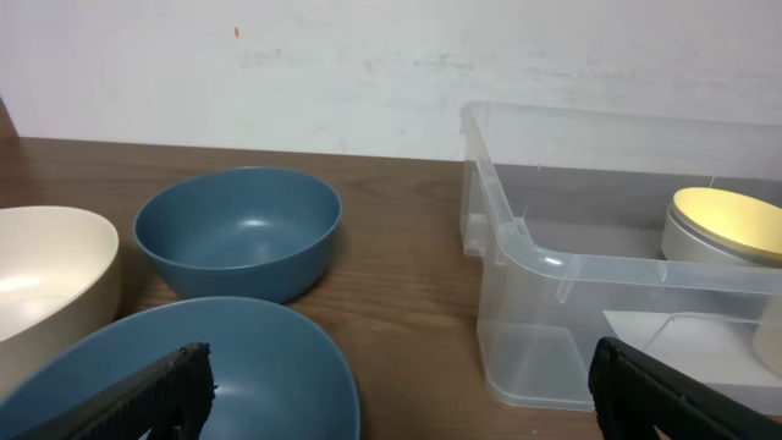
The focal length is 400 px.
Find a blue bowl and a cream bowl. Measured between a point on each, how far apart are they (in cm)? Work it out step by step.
Blue bowl: at (235, 230), depth ≈ 40.4 cm
Cream bowl: at (58, 238), depth ≈ 32.2 cm
Offset in the image plane ≈ 11.3 cm
Depth offset = 40.4 − 32.2 = 8.2 cm
Distance = √(offset in the image plane² + depth offset²) = √(11.3² + 8.2²) = 14.0 cm
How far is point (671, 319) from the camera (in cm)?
20.8
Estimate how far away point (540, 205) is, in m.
0.46
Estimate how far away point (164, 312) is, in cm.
24.0
